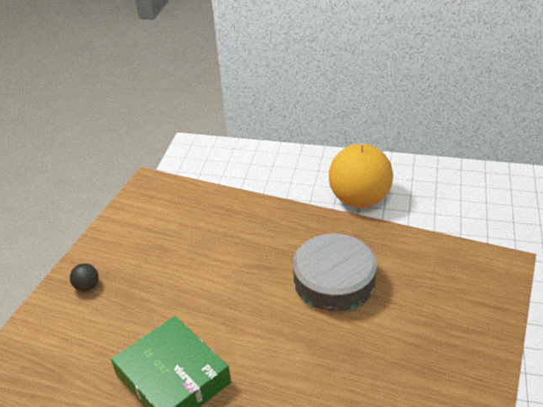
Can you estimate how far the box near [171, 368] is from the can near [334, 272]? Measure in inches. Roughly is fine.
7 inches.
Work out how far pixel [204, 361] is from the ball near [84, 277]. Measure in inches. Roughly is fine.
7 inches.
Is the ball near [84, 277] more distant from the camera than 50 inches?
Nope.
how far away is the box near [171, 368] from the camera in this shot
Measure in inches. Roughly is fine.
23 inches.
